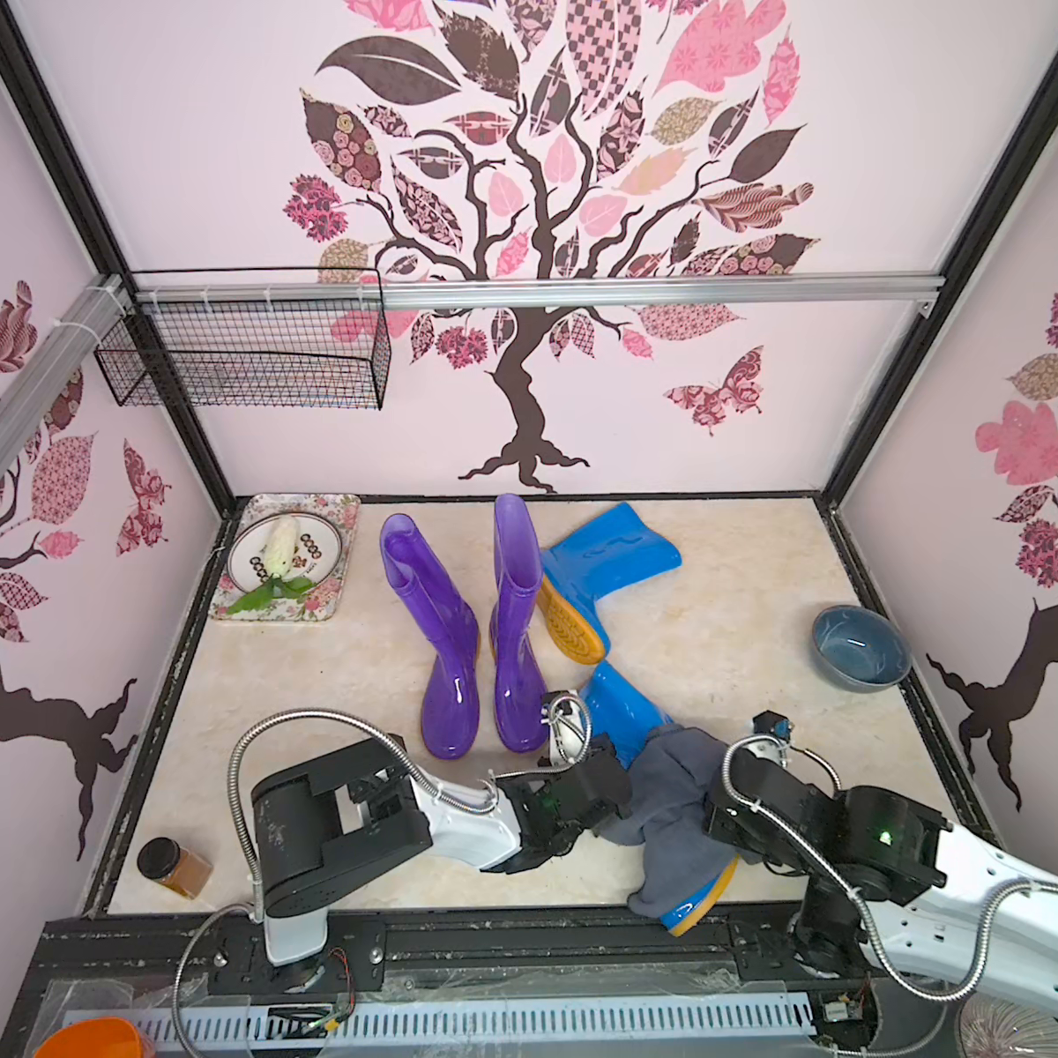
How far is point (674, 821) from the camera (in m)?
0.759
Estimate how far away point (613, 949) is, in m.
0.762
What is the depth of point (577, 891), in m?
0.796
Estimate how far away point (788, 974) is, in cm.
73.1
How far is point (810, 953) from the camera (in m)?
0.655
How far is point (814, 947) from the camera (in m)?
0.653
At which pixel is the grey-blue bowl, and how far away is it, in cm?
(856, 648), 100.8 cm
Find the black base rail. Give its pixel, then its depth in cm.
(584, 960), 76.1 cm
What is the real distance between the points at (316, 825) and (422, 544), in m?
0.445
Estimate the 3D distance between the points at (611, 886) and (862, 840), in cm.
37.8
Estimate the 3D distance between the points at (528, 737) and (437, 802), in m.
0.377
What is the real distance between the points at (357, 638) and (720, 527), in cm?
67.9
